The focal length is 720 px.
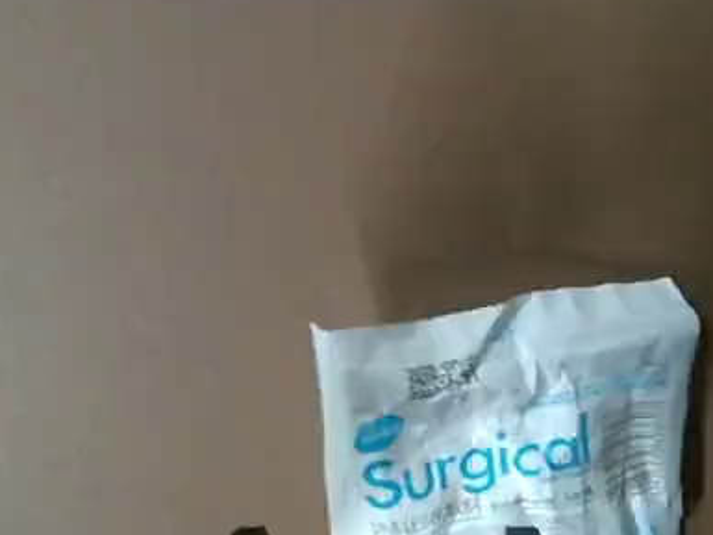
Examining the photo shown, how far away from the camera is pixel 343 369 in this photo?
0.148m

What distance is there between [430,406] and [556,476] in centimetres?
3.5

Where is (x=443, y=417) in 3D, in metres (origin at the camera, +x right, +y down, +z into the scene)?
(0.019, 0.033, 0.155)

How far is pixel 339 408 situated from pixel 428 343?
0.91 inches

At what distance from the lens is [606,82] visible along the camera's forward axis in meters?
0.160

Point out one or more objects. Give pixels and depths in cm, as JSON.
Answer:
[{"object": "surgical packet", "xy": [506, 469], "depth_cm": 15.9}]

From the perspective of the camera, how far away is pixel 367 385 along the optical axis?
0.150m

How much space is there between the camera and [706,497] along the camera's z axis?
195mm

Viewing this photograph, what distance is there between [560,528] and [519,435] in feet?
0.088

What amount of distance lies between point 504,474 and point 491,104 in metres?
0.084

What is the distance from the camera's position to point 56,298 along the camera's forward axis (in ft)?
0.548

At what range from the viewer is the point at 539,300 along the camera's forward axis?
0.506 feet

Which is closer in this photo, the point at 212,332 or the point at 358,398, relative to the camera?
the point at 358,398

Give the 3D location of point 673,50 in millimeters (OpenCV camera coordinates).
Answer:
(72, -50, 159)

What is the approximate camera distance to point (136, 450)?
0.587 ft

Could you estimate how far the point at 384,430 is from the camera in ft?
0.506
